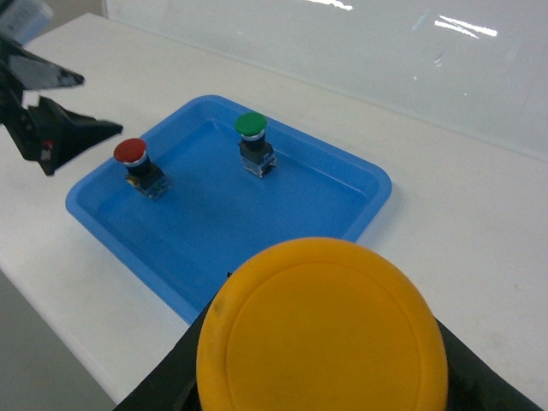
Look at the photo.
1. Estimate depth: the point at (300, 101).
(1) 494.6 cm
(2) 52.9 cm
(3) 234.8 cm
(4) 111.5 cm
2
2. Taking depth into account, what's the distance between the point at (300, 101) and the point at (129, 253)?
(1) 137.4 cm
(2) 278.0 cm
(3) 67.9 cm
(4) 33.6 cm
4
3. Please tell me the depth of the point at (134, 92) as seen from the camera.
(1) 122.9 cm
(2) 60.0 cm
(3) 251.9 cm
2
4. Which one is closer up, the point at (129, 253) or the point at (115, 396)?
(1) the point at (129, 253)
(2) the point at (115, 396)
2
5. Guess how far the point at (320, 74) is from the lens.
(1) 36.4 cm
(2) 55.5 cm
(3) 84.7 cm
2
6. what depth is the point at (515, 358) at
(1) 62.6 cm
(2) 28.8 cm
2
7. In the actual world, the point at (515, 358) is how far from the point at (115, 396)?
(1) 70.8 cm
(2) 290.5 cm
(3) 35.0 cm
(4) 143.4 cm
3
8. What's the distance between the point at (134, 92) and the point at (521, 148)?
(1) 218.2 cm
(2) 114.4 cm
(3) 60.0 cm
3
